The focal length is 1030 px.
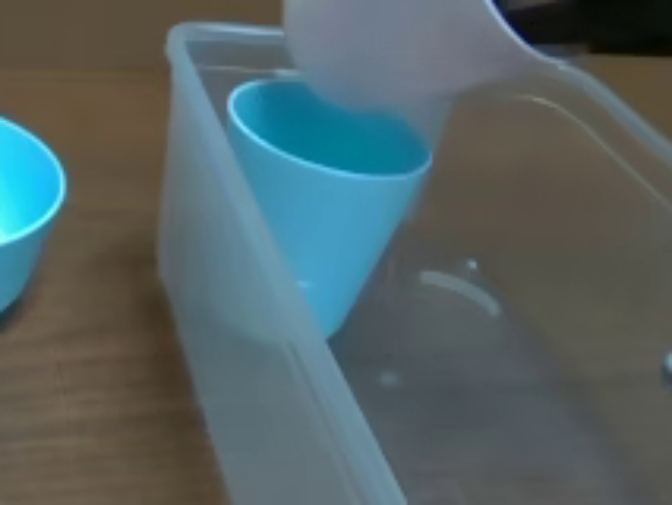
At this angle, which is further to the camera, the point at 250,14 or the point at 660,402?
the point at 250,14

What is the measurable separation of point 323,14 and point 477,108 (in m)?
0.128

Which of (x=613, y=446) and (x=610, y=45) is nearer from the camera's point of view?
(x=610, y=45)

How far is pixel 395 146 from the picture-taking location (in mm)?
394

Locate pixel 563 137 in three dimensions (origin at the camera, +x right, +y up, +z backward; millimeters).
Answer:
(93, 47, -464)

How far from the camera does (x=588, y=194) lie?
17.65 inches

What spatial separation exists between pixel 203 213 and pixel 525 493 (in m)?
0.154

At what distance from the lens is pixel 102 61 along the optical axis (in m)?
0.606

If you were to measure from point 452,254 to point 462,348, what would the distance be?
66 millimetres

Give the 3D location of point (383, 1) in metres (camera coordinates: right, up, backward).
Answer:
(0.013, 0.076, -0.333)

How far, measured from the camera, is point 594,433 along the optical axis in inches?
16.51

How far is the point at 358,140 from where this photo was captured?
0.404m

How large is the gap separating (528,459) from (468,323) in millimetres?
85

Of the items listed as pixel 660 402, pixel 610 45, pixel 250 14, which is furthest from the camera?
pixel 250 14

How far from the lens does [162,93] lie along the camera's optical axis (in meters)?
0.599

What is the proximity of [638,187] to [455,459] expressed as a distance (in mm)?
128

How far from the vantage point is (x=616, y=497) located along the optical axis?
390 mm

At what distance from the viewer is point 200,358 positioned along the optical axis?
0.361m

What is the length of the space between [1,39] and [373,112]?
0.304 meters

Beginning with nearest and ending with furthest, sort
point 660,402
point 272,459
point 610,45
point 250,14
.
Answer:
point 272,459 < point 610,45 < point 660,402 < point 250,14

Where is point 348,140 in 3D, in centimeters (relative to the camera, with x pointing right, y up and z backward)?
(0.3, 4.2, -40.6)

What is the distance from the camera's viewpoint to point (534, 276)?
1.562ft
